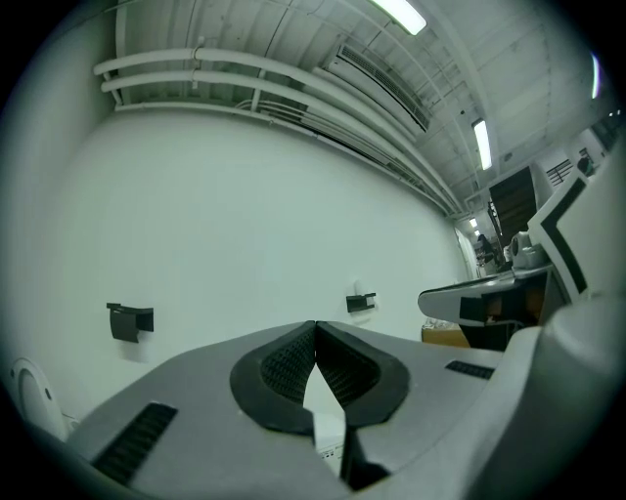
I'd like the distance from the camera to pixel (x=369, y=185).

146.0 centimetres

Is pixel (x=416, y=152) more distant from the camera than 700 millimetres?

yes

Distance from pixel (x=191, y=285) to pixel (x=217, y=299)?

13.2 centimetres

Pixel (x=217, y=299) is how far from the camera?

55.8 centimetres

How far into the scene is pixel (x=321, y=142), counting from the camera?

133.9 centimetres

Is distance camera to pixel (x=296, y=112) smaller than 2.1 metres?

yes

